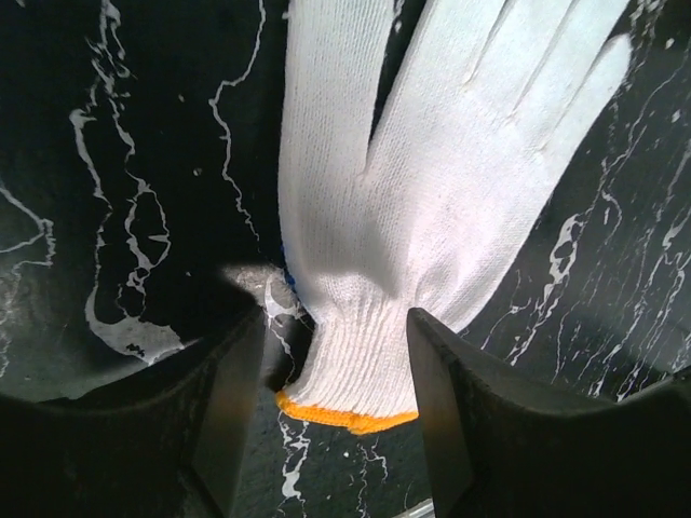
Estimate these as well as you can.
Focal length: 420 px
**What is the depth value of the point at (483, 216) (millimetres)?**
Roughly 179 millimetres from the viewpoint.

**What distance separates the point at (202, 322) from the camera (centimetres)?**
About 14.2 centimetres.

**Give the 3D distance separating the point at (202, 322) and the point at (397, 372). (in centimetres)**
Close to 8.3 centimetres.

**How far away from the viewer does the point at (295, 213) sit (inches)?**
About 5.1 inches.

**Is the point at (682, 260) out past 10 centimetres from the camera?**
yep

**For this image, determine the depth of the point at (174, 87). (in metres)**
Close to 0.108 metres.

